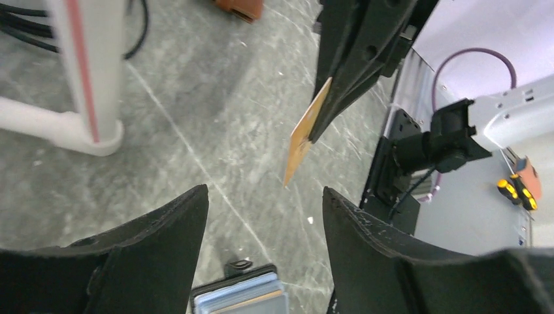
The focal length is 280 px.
1. How far back from the lens is point (x=527, y=241)?
About 71.2 centimetres from the camera.
2. What's the camera's distance to point (x=227, y=63)?
Close to 37.8 centimetres.
3. Which is nearer in depth, point (x=402, y=118) or point (x=354, y=42)?
Looks like point (x=354, y=42).
4. Next: depth of point (x=373, y=116) minus depth of point (x=139, y=100).
20.4 centimetres farther.
5. Estimate how far point (x=527, y=241) lies from point (x=402, y=118) in the physical scene.
Approximately 52.2 centimetres.
6. I'd like the distance from the camera to point (x=386, y=148).
49.7 centimetres from the camera.
